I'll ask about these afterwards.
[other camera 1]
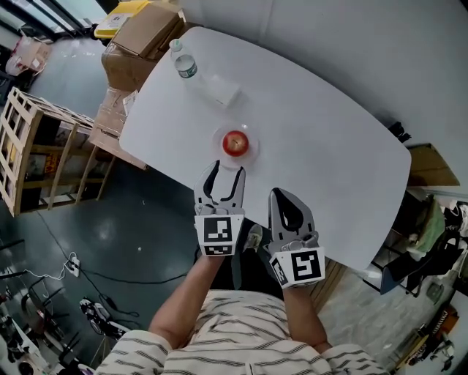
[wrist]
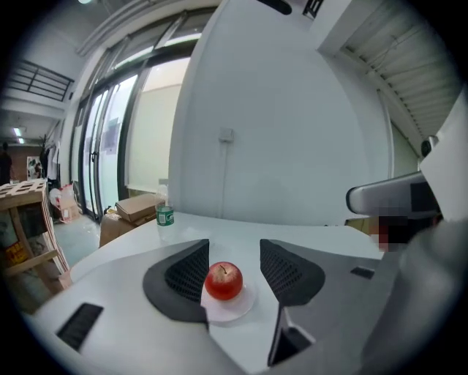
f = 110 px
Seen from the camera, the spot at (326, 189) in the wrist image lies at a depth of 657 mm.
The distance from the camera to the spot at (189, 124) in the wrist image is 630 mm.
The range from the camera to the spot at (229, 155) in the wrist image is 654 mm.
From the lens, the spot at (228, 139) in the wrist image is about 633 mm away.
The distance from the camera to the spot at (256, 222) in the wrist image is 691 mm.
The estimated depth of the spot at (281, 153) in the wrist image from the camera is 646 mm.
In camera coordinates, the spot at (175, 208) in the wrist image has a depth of 665 mm.
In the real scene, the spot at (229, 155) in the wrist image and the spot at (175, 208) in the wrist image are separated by 488 mm, point to point.
